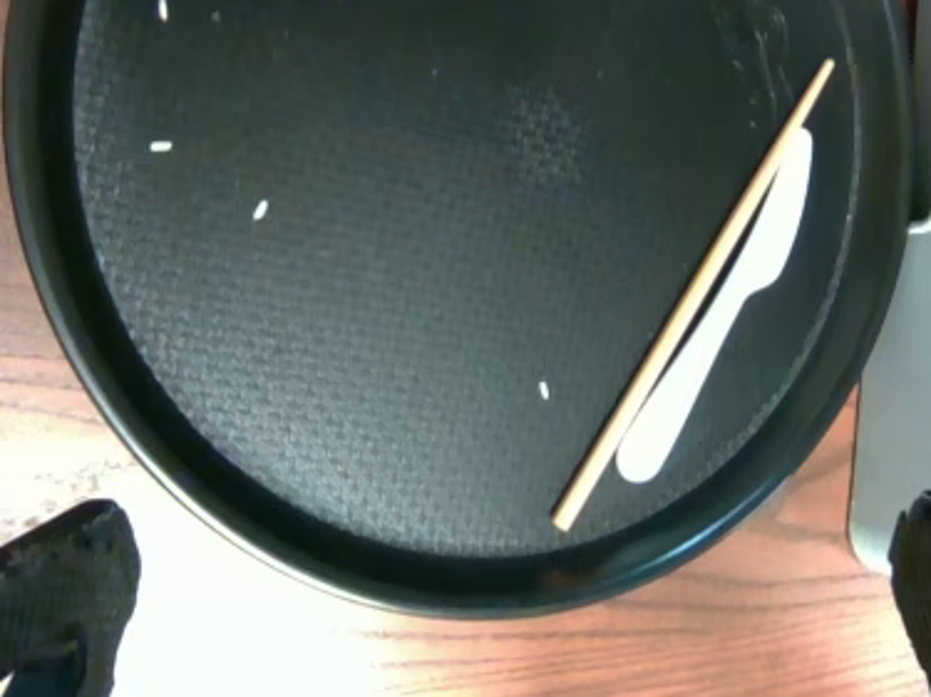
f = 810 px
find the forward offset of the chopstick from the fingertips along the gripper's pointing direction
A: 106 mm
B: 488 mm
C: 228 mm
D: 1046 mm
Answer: C
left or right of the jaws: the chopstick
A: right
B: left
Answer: A
